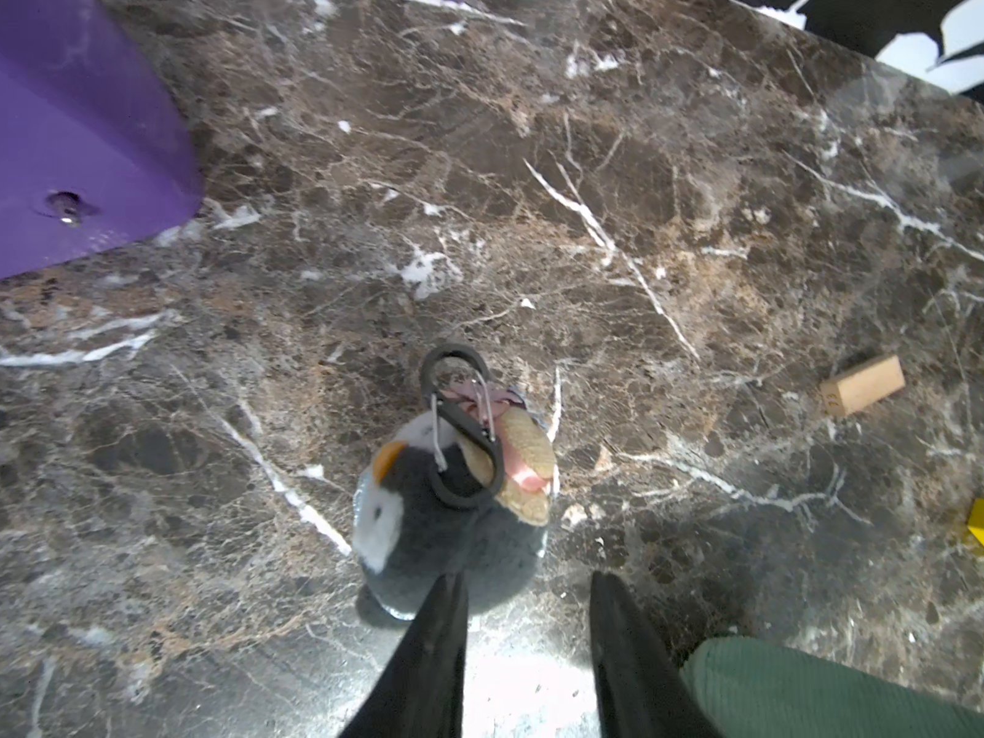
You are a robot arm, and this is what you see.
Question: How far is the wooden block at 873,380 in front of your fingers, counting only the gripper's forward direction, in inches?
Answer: 8.5 in

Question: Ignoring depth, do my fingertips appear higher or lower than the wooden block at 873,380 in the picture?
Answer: lower

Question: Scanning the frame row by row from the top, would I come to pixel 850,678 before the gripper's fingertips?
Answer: nope

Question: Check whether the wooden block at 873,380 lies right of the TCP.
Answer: yep

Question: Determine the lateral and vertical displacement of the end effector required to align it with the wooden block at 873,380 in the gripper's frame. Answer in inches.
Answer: 10.6 in right, 2.8 in down

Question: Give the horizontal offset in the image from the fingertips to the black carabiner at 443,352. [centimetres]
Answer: 4.7 cm left

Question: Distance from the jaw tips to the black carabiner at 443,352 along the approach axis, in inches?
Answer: 5.5 in

